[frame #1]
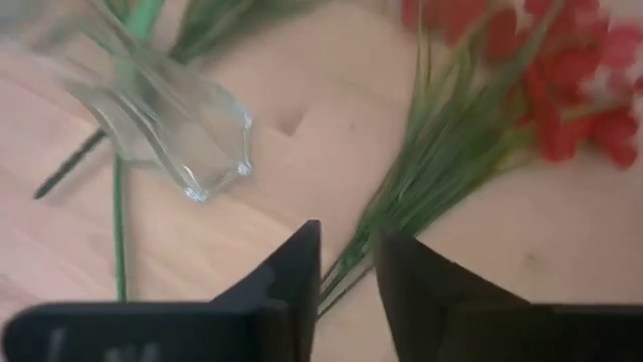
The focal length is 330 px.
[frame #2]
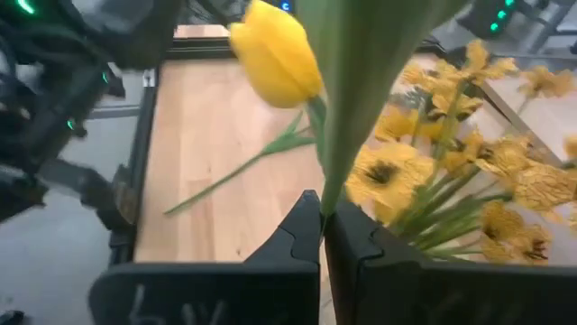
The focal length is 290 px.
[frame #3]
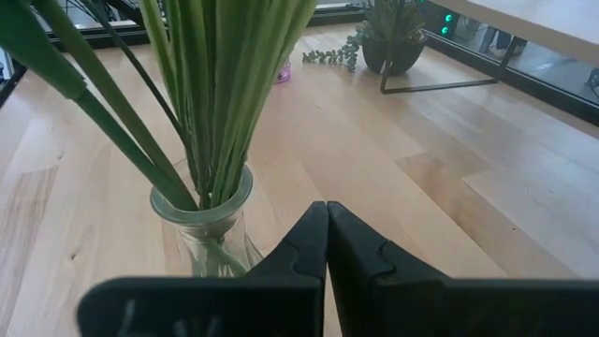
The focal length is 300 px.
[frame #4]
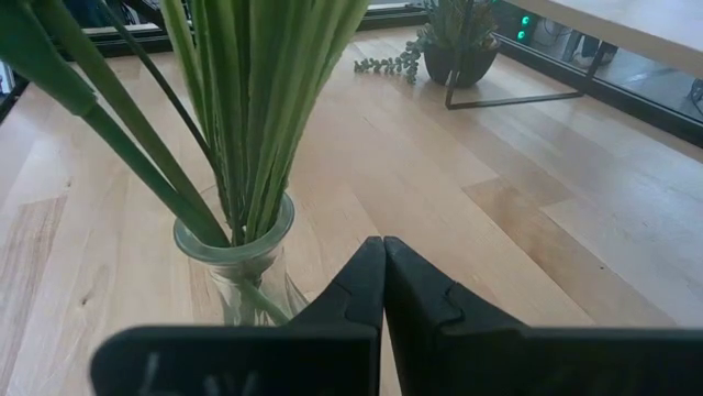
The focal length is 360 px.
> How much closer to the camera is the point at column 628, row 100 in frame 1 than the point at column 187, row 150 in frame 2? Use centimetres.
32.7 cm
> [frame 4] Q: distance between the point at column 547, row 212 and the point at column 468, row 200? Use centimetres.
6.5 cm
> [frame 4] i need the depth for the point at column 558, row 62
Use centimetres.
52.5 cm
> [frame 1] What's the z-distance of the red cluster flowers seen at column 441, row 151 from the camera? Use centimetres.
17.5 cm
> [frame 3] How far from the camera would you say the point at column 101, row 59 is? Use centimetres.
52.6 cm
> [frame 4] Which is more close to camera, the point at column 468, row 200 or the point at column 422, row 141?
The point at column 468, row 200
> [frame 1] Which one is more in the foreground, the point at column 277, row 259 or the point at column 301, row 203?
The point at column 277, row 259
